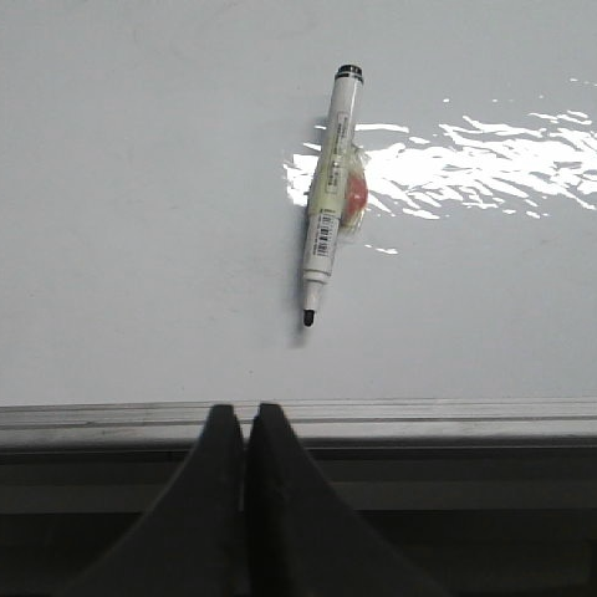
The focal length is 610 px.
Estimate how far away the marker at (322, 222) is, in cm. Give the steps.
Real size ≈ 13.6 cm
Edges: (307, 325), (347, 64)
Size in pixels = √((347 - 307)² + (325 - 64)²) = 264 px
Distance from the camera = focal length · real size / size in pixels = 610 · 13.6 / 264 = 31.4 cm
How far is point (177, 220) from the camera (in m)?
0.322
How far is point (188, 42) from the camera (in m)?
0.359
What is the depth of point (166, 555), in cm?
6.8
